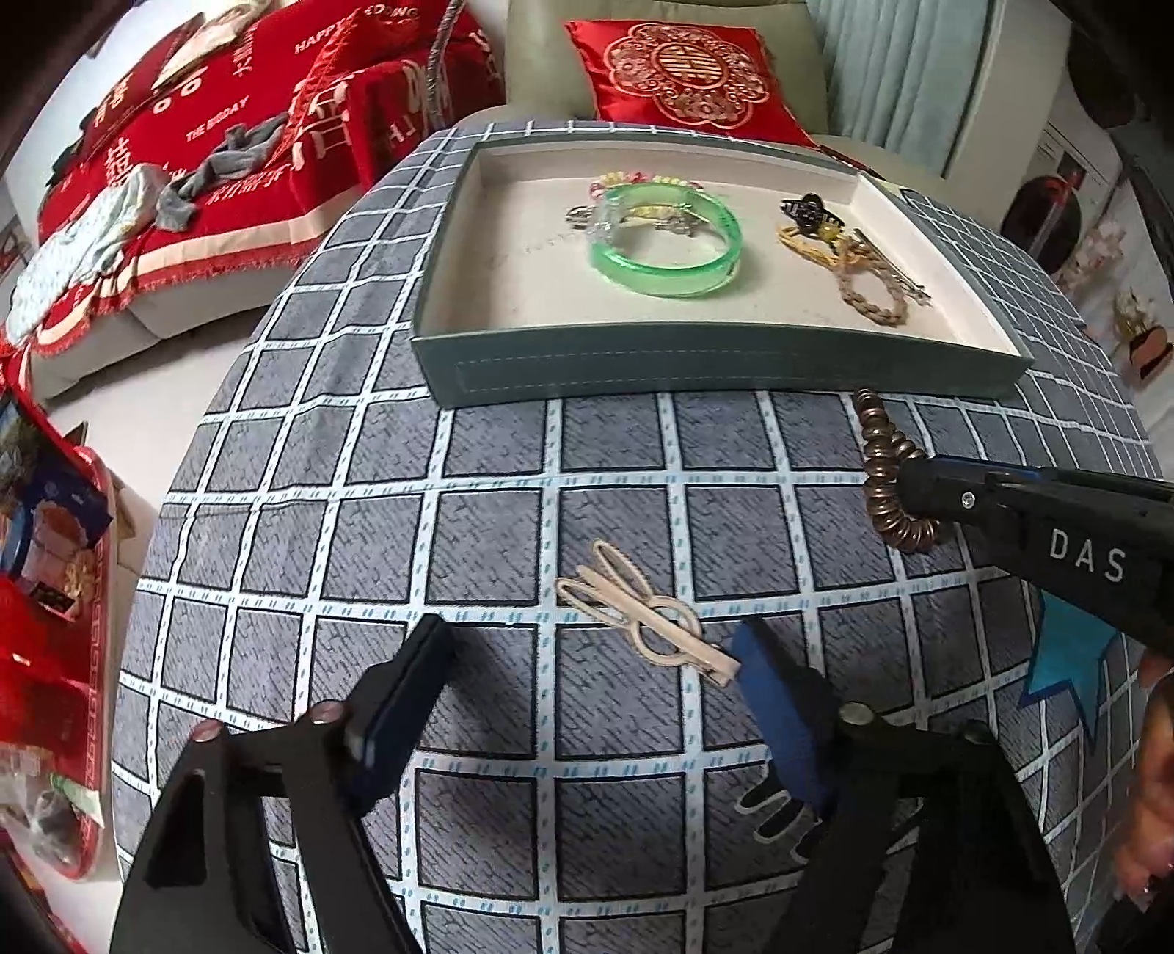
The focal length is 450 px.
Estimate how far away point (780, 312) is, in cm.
18.2
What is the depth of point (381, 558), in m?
0.131
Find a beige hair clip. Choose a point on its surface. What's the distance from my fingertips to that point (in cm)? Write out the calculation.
Where the fingertips would meet: pixel (591, 619), depth ≈ 13.1 cm
Beige hair clip: pixel (613, 594), depth ≈ 12.7 cm
Ahead = object depth - fingertip depth = 12.7 - 13.1 = -0.4 cm
Right of the fingertips ≈ 0.6 cm
Down from the fingertips ≈ -0.8 cm
Total distance = √(ahead² + right² + down²) = √((-0.4)² + 0.6² + (-0.8)²) = 1.1 cm
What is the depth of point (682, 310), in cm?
18.0
